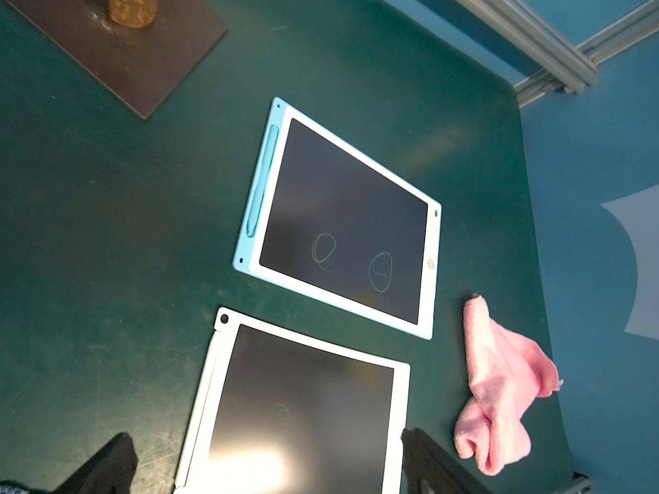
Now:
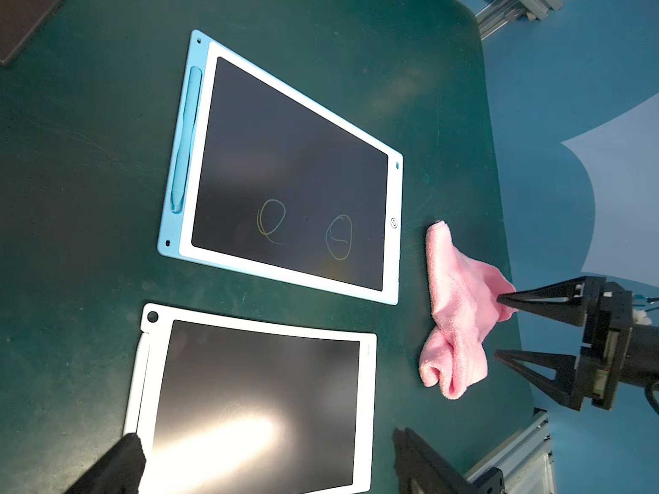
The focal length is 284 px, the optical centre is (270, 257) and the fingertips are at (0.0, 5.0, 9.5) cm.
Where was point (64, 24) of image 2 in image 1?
[186, 93]
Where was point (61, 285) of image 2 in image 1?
[161, 283]
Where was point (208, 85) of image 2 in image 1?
[282, 140]
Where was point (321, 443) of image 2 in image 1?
[354, 459]
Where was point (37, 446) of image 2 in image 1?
[128, 410]
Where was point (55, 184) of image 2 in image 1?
[166, 206]
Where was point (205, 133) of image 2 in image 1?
[277, 176]
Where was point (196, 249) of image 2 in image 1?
[262, 268]
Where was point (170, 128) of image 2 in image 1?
[250, 170]
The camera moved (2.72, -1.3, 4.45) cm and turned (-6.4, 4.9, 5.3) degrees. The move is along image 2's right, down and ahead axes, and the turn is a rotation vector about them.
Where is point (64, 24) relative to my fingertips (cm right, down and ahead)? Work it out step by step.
Match in image 1: (186, 93)
Lens distortion: small
Without the rotation = (186, 93) rotated by (6.4, -4.9, -5.3) degrees = (133, 52)
Parallax in x = 133 - 64 = 69 px
Pixels from centre = 133 - 270 = -137 px
Depth = (focal length · move right - pixels from centre · move ahead) / parallax = (284 · 2.72 - (-137) · 4.45) / 69 = (772.48 - (-609.65)) / 69 = 1382.13 / 69 = 20.0 cm
Right of the camera ≈ -14.6 cm
Down from the camera ≈ -15.4 cm
Offset = (right, down, depth) - fingertips = (-14.6, -15.4, 20.0) - (0.0, 5.0, 9.5) = (-14.6, -20.4, 10.5) cm
Is that point where the fingertips would close? no
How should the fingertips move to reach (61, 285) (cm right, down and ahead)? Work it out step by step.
Match in image 1: (161, 283)
Lens distortion: small
Without the rotation = (161, 283) rotated by (6.4, -4.9, -5.3) degrees = (134, 263)
Parallax in x = 134 - 61 = 73 px
Pixels from centre = 134 - 270 = -136 px
Depth = (focal length · move right - pixels from centre · move ahead) / parallax = (284 · 2.72 - (-136) · 4.45) / 73 = (772.48 - (-605.2)) / 73 = 1377.68 / 73 = 18.9 cm
Right of the camera = (x - centre x) · depth / focal length = (61 - 270) · 18.9 / 284 = -13.9 cm
Down from the camera = (y - centre y) · depth / focal length = (285 - 257) · 18.9 / 284 = 1.9 cm
Offset = (right, down, depth) - fingertips = (-13.9, 1.9, 18.9) - (0.0, 5.0, 9.5) = (-13.9, -3.1, 9.4) cm
Is that point where the fingertips would close? no
